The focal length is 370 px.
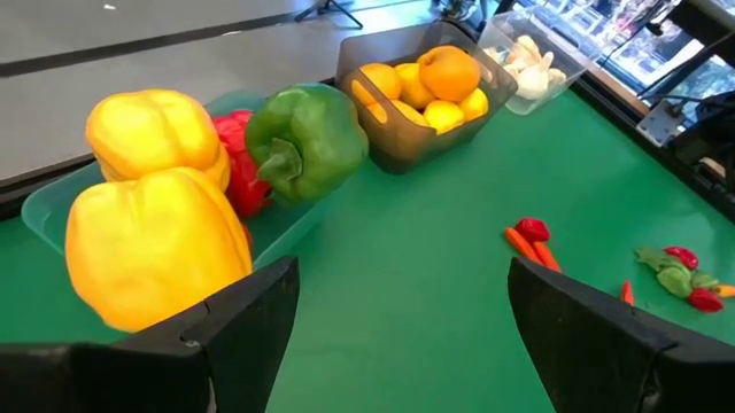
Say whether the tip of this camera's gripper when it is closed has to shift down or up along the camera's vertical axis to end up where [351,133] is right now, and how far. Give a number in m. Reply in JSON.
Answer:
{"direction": "up", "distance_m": 0.070}

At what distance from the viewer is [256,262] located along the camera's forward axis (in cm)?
26.5

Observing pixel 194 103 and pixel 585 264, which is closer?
pixel 194 103

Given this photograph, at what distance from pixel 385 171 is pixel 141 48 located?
5.109 feet

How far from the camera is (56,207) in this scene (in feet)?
0.73

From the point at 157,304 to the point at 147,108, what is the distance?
11.8 cm

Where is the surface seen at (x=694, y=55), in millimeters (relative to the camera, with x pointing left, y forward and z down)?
(-711, 811, -341)

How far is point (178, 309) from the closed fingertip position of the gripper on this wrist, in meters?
0.11

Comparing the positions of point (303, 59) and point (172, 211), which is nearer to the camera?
point (172, 211)

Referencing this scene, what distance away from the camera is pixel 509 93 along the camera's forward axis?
0.46 m

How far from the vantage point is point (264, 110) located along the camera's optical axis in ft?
0.77

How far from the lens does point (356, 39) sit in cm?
38.6

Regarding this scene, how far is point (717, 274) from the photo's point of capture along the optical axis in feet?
1.61

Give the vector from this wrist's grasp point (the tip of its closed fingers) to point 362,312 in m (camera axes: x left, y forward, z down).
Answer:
(0.017, 0.202, 0.067)

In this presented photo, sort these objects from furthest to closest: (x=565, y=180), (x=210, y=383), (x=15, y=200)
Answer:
(x=565, y=180) → (x=15, y=200) → (x=210, y=383)

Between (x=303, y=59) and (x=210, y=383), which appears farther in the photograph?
(x=303, y=59)

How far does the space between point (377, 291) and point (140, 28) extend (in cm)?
177.2

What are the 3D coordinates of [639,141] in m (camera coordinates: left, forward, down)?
(-0.449, 0.617, -0.115)

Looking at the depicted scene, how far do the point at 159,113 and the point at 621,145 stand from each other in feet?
2.16

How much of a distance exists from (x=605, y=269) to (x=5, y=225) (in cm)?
56.4

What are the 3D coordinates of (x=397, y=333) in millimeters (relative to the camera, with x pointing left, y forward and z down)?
(-23, 310, 103)

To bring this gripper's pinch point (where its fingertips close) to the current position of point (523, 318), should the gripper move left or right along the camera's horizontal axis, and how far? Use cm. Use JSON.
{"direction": "right", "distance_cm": 3.0}

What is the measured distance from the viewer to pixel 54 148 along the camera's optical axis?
1157 mm

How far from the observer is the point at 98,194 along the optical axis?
164 millimetres

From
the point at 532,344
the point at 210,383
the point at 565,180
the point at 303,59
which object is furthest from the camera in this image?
the point at 303,59

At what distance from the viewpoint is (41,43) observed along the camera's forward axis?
53.31 inches

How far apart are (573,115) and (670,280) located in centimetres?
29.3
